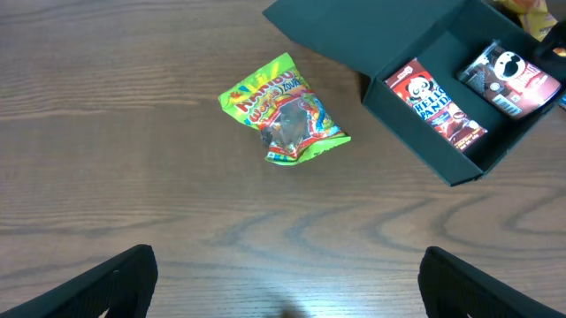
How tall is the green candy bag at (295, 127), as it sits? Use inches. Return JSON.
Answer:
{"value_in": 1.9}
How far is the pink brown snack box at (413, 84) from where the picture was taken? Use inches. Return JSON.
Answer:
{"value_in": 15.5}
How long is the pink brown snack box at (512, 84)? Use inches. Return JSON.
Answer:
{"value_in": 3.9}
